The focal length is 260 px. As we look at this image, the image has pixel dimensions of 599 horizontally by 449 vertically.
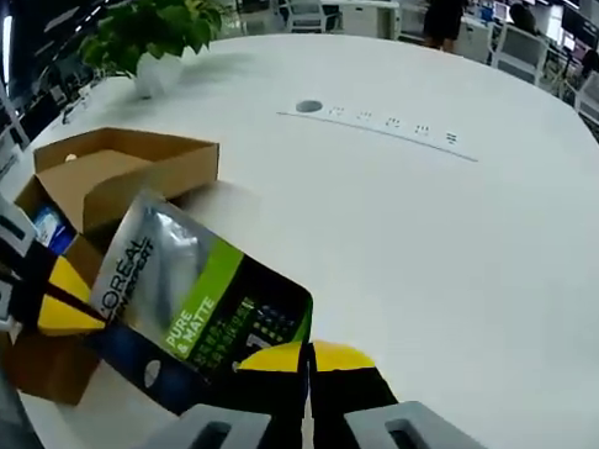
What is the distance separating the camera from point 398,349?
15.5 cm

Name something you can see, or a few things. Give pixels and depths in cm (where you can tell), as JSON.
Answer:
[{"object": "round white table", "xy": [454, 246], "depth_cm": 19.9}, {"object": "open brown shoe box", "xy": [123, 168]}, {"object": "potted plant", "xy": [153, 35], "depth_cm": 39.2}, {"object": "small socket strip", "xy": [386, 125], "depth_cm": 32.0}]

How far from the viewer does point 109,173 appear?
26.7 cm

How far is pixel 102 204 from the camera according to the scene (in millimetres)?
144

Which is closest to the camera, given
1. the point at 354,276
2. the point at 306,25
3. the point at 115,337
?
the point at 115,337

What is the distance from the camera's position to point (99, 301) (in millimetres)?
122

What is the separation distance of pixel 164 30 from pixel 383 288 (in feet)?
2.11

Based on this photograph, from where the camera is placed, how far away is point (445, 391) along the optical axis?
5.10 inches

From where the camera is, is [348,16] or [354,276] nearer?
[354,276]

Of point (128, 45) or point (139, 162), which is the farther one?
point (128, 45)

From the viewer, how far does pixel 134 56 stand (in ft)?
1.22

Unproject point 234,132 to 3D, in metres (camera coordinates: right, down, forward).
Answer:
(-0.092, -0.131, 0.347)

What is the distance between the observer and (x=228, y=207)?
0.839ft

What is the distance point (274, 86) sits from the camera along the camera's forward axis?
0.44m

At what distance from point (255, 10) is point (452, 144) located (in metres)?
5.53

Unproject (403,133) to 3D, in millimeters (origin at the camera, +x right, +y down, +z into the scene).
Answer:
(135, -119, 305)

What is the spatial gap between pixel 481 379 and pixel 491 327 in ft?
0.14

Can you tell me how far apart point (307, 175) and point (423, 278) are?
0.509 feet
